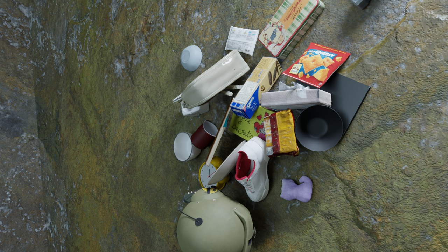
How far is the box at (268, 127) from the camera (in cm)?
101.8
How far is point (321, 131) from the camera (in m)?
0.853
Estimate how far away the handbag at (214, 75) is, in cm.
109.2
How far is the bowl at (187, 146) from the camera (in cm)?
126.2
